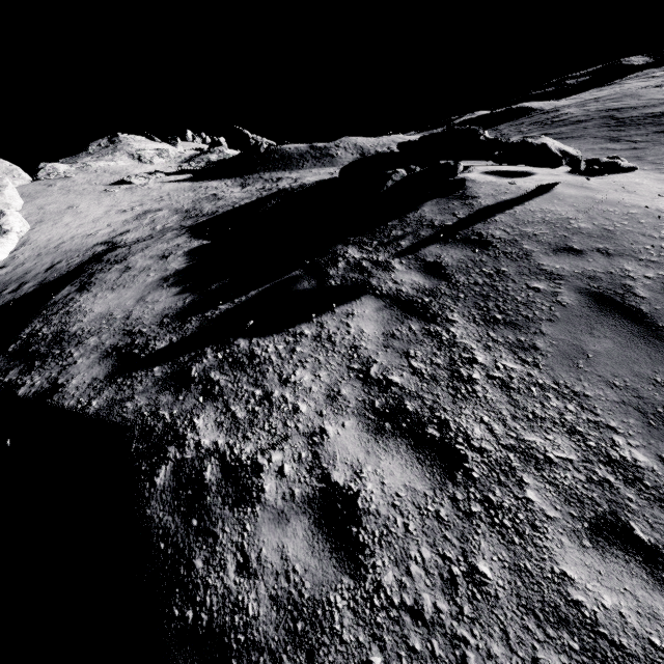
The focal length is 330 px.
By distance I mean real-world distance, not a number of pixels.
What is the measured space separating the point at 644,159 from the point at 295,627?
1227 cm

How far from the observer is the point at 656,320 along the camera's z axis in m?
3.85

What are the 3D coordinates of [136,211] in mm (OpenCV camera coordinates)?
(-14699, -9084, 24953)

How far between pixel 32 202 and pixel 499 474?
40.7 m

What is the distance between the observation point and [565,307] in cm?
428

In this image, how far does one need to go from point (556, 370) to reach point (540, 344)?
404 mm

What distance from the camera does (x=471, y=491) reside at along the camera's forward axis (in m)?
2.67

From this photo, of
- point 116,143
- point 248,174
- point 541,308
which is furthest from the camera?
point 116,143

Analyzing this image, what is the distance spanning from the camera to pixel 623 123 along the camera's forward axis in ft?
42.4

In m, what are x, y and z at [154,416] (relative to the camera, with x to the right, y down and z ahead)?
(-1.82, 0.87, 3.40)

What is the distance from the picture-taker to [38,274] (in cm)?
1537

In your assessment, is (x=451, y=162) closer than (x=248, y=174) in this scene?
Yes

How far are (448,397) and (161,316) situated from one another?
4.81 metres

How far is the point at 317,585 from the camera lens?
2.25 metres

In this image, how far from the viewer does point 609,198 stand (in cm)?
604

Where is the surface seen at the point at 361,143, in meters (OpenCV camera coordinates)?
(3.15, -20.03, 35.31)

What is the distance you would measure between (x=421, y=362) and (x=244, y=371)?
6.76ft

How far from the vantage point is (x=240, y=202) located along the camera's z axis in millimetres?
21797

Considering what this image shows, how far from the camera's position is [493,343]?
13.3ft

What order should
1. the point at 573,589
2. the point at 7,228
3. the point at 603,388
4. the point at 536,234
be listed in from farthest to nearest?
the point at 7,228 > the point at 536,234 > the point at 603,388 > the point at 573,589

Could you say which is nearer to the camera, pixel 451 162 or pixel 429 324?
pixel 429 324

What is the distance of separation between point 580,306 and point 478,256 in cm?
172
